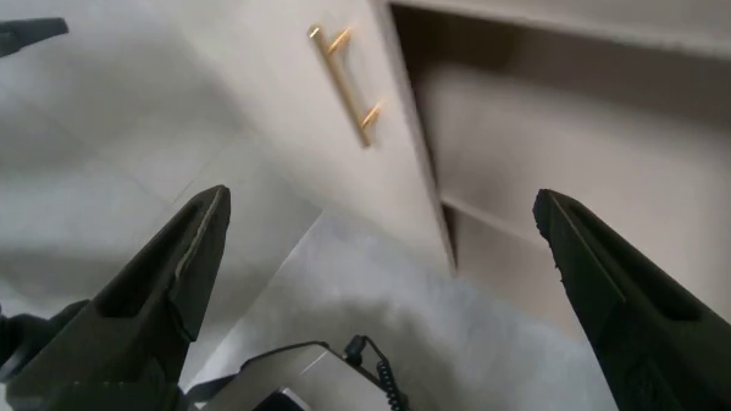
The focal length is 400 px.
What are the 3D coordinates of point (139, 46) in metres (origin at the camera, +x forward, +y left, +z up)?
(0.609, 0.351, 0.247)

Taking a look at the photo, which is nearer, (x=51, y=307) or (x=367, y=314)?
(x=51, y=307)

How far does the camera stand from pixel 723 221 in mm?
428

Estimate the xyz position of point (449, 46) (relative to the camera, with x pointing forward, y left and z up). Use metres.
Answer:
(0.638, -0.134, 0.253)

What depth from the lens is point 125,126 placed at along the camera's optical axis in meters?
0.64

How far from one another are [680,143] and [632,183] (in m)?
0.07

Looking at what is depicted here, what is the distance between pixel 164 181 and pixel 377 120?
0.48 m

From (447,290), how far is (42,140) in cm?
80.0

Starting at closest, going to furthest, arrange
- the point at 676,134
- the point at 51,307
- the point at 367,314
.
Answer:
1. the point at 676,134
2. the point at 51,307
3. the point at 367,314

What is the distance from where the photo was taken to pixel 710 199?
43.9 centimetres

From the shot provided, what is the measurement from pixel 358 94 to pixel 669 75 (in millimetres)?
391

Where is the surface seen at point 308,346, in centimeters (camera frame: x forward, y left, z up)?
(69.1, 10.0, -24.7)

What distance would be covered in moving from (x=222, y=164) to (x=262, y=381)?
0.42 m

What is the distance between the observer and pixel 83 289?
2.285ft

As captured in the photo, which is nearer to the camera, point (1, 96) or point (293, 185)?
point (1, 96)

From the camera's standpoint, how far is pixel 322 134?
58.9cm

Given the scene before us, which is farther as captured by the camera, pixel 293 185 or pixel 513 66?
pixel 293 185

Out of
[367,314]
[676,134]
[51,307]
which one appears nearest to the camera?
[676,134]

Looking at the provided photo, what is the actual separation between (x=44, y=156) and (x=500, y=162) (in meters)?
0.66

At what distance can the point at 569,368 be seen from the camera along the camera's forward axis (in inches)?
30.46

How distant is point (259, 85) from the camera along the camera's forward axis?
58.9 centimetres

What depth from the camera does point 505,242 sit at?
2.571 ft

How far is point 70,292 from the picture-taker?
680mm
